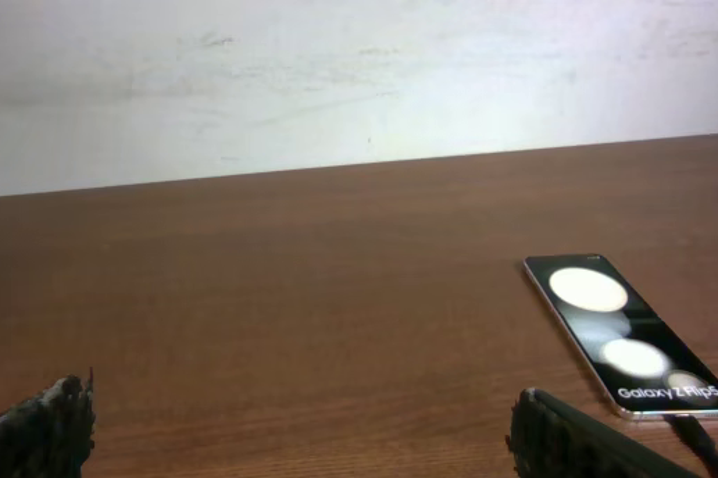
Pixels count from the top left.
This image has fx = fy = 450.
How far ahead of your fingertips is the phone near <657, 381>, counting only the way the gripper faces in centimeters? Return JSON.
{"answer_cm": 15.4}
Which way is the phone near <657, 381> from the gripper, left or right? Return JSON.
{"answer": "right"}
